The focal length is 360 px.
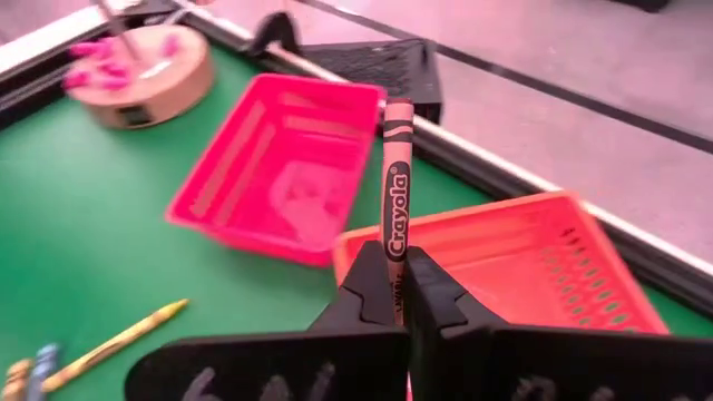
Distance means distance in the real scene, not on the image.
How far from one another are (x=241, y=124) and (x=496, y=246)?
0.712 feet

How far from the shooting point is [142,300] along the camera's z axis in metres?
0.266

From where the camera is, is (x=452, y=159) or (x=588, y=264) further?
(x=452, y=159)

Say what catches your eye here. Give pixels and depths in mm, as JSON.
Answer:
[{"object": "red-brown crayon", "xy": [397, 191], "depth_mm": 101}]

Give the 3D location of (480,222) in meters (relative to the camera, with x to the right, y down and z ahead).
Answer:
(0.079, 0.013, 0.233)

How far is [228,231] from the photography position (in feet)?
0.783

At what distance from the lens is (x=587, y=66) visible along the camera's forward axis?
163.0 cm

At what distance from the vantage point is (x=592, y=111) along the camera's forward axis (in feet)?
4.806

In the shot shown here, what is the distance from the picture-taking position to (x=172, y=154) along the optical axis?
1.120 feet

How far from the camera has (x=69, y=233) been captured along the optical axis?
0.985ft

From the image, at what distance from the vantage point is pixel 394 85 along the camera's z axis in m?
0.795

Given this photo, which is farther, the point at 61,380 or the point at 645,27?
the point at 645,27

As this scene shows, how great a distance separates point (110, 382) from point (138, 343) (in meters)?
0.027

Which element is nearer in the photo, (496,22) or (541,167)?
(541,167)

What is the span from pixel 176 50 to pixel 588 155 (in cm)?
142.0

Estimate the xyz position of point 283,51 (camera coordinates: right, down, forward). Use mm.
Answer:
(-82, -164, 397)

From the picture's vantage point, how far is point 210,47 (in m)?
0.431

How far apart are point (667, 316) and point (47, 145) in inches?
21.41
